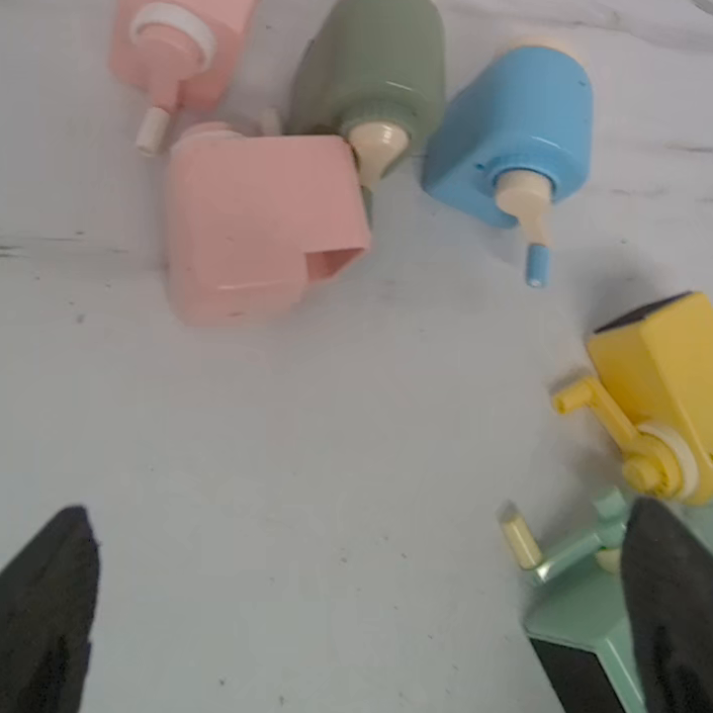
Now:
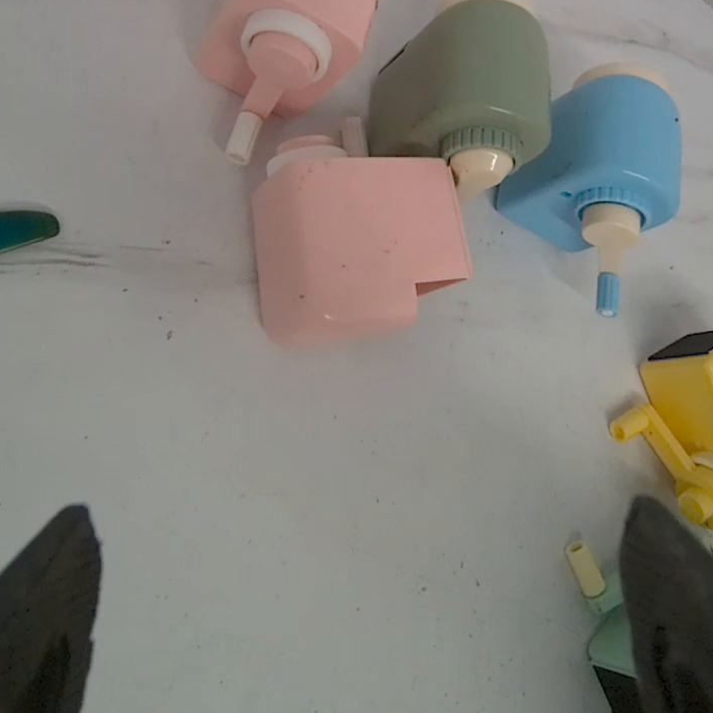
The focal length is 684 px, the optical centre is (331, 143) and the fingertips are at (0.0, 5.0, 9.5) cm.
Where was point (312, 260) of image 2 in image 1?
[198, 235]
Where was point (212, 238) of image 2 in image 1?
[126, 227]
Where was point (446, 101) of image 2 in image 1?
[338, 80]
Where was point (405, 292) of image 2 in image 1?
[294, 261]
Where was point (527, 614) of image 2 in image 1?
[458, 586]
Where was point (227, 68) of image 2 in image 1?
[131, 66]
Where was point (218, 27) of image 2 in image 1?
[118, 28]
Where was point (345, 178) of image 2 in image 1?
[232, 156]
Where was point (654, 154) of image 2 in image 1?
[561, 119]
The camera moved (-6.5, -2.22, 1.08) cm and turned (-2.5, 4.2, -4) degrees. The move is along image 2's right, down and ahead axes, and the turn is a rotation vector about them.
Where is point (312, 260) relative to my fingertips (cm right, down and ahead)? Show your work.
In image 1: (198, 235)
Lens distortion: small
With the camera's turn undone = (198, 235) rotated by (2.5, -4.2, 4) degrees = (141, 195)
Disparity in x = 141 - 312 = -171 px
Pixels from centre = 141 - 331 = -190 px
Depth = (focal length * move right - pixels from centre * move ahead) / disparity = (684 * (-6.5) - (-190) * 1.08) / (-171) = (-4446 - (-205.2)) / (-171) = -4240.8 / (-171) = 24.8 cm
Right of the camera: about -0.7 cm
Down from the camera: about 4.0 cm
Offset = (right, down, depth) - fingertips = (-0.7, 4.0, 24.8) - (0.0, 5.0, 9.5) = (-0.7, -1.0, 15.3) cm
Between the fingers? no
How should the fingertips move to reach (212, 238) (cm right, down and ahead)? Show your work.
In image 1: (126, 227)
Lens distortion: small
With the camera's turn undone = (126, 227) rotated by (2.5, -4.2, 4) degrees = (67, 182)
Disparity in x = 67 - 212 = -145 px
Pixels from centre = 67 - 331 = -264 px
Depth = (focal length * move right - pixels from centre * move ahead) / disparity = (684 * (-6.5) - (-264) * 1.08) / (-145) = (-4446 - (-285.12)) / (-145) = -4160.88 / (-145) = 28.7 cm
Right of the camera: about -5.0 cm
Down from the camera: about 3.7 cm
Offset = (right, down, depth) - fingertips = (-5.0, 3.7, 28.7) - (0.0, 5.0, 9.5) = (-5.0, -1.3, 19.2) cm
Between the fingers? no
